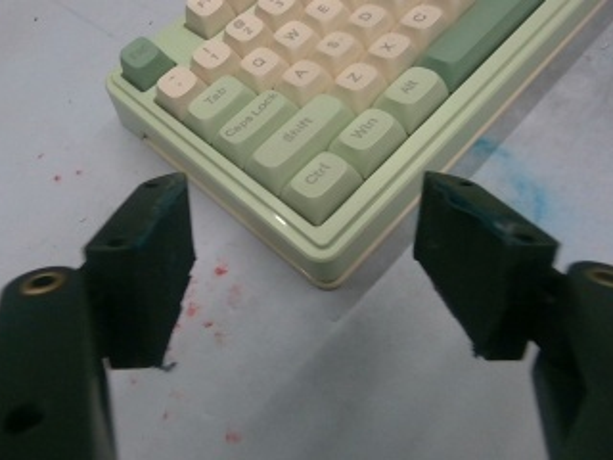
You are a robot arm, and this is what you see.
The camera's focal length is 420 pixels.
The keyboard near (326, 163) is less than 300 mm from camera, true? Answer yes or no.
yes

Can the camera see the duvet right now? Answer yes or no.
no

